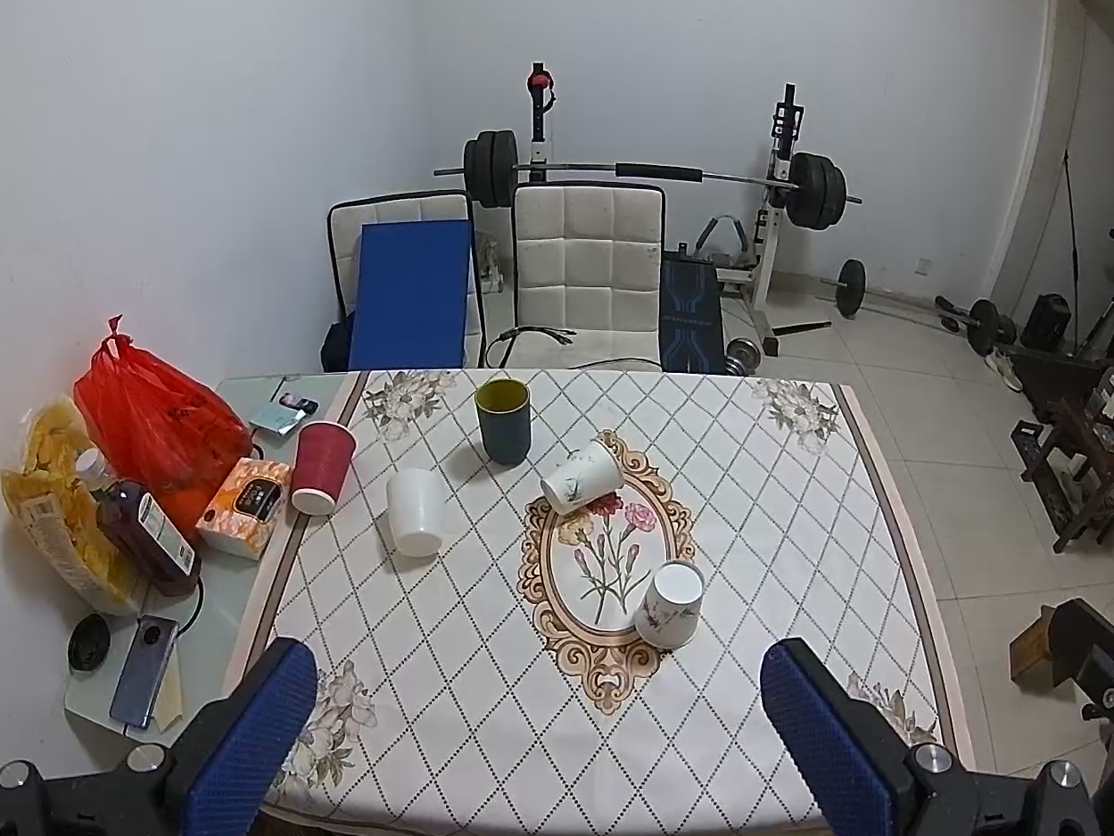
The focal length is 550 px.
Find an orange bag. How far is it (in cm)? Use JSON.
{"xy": [162, 428], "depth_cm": 62.4}
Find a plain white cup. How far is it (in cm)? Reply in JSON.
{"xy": [415, 492], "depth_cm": 65.9}
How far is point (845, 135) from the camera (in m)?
1.863
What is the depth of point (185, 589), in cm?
62.2
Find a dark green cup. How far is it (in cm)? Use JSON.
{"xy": [504, 401], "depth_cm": 73.3}
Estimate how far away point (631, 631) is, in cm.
58.9
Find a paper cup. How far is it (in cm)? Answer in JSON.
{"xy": [667, 617], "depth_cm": 52.9}
